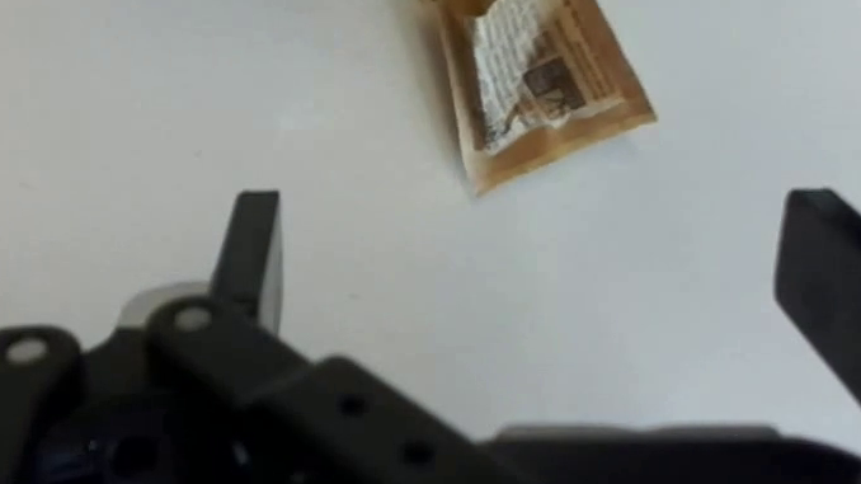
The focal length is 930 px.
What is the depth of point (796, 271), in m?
0.154
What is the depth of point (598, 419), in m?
0.269
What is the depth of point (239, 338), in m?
0.111
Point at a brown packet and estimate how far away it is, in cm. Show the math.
Pixel: (549, 94)
Edges: (451, 91), (607, 25)
Span in pixels = sqrt((607 - 451)**2 + (91 - 25)**2) = 169 px
Physical span ~ 4.0 cm
Distance from the camera = focal length * physical span / span in pixels = 930 * 4.0 / 169 = 22.0 cm
